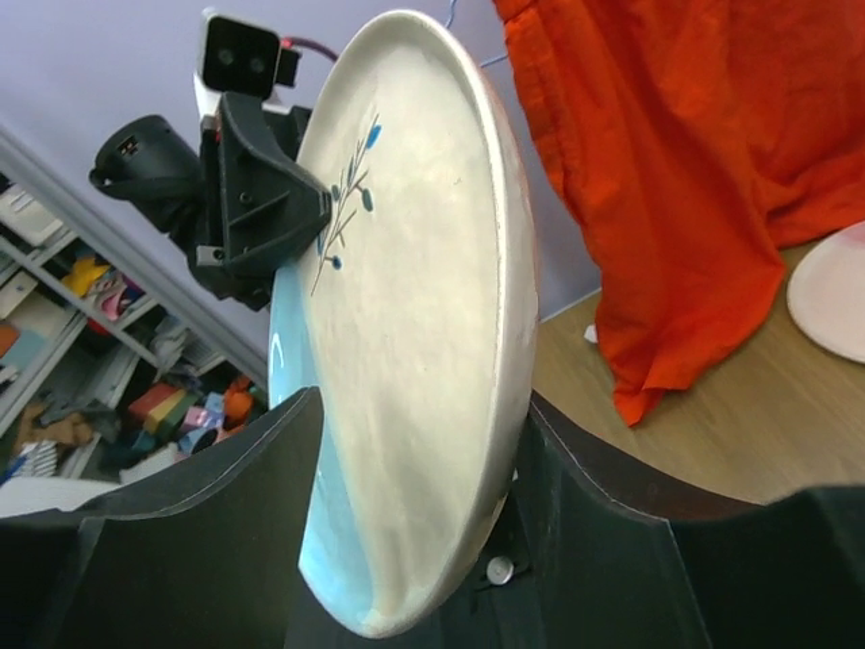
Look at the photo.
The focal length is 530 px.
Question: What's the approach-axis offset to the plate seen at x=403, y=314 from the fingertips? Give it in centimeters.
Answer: 2.9

